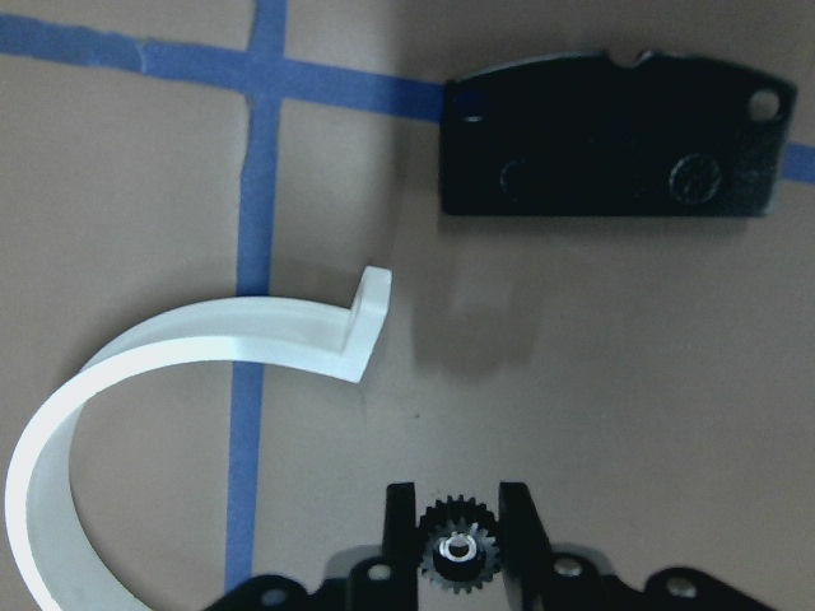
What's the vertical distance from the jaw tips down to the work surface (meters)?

0.042 metres

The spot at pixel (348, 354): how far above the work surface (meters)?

0.027 metres

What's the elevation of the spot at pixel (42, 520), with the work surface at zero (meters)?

0.017 metres

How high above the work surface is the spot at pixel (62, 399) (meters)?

0.023 metres

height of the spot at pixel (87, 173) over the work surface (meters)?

0.000 metres

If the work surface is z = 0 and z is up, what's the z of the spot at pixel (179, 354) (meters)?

0.024 metres

